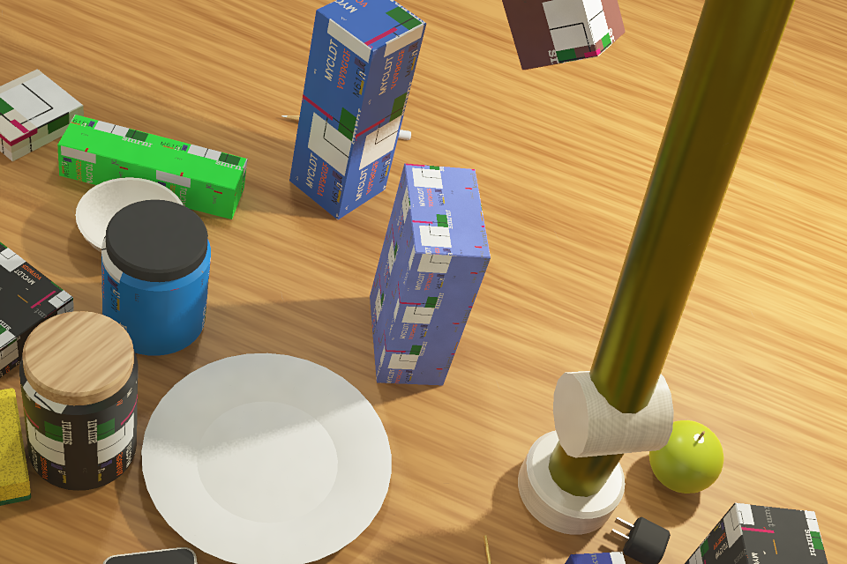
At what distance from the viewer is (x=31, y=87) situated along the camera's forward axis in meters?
1.095

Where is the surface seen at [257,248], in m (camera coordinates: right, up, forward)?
(-0.158, 0.032, 1.054)

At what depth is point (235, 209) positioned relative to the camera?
1.073m

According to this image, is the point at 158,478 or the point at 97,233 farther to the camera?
the point at 97,233

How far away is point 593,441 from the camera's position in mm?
821

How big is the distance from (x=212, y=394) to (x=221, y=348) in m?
0.057

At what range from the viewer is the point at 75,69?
116.5 centimetres

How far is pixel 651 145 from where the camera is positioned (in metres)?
1.278

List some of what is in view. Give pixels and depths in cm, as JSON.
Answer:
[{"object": "jar", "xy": [156, 275], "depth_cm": 87.1}, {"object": "box", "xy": [427, 274], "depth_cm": 87.2}]

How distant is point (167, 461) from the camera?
0.875m

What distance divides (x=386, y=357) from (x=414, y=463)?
9.3 centimetres

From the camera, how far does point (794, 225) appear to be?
4.061ft

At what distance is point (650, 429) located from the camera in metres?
0.831

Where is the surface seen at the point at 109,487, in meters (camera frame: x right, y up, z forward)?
(-0.244, -0.161, 0.863)

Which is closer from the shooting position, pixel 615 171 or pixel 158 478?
pixel 158 478

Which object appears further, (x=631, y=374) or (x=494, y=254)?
(x=494, y=254)

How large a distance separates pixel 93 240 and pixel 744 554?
617mm

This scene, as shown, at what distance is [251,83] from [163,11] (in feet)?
0.490
